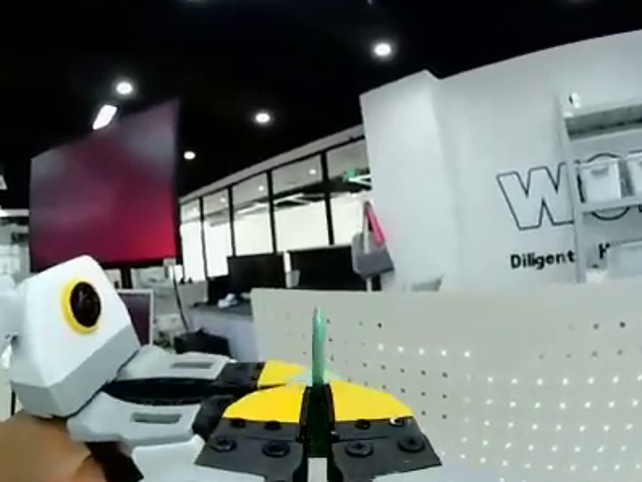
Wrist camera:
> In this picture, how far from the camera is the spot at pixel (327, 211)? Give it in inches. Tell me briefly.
From the lens, the spot at pixel (327, 211) is about 165.8 inches away.
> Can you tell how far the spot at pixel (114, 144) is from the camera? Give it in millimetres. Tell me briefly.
The estimated depth of the spot at pixel (114, 144) from the camera is 670 millimetres.
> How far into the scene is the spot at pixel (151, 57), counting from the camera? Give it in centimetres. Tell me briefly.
In camera coordinates, the spot at pixel (151, 57) has a depth of 254.3 centimetres.
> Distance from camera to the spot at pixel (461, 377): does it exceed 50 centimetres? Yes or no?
no
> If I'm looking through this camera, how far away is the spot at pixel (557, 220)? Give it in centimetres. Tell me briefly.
Relative to the camera, the spot at pixel (557, 220) sits at a depth of 210.3 centimetres.
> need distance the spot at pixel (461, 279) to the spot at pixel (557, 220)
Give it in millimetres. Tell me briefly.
distance from the spot at pixel (461, 279) to the spot at pixel (557, 220) is roughly 893 millimetres
